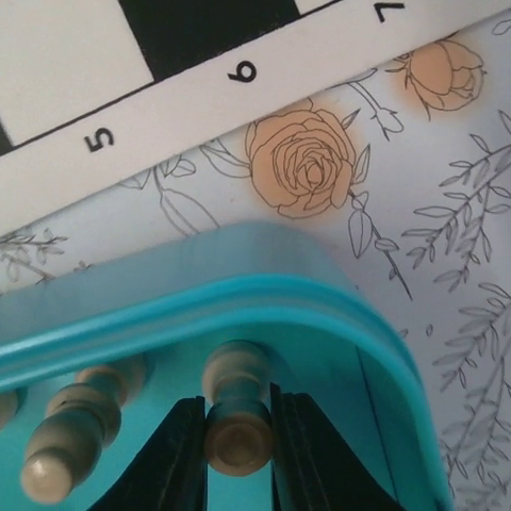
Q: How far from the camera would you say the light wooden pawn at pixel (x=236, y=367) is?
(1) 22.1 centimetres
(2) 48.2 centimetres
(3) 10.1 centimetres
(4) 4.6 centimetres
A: 3
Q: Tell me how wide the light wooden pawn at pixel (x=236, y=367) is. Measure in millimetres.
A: 10 millimetres.
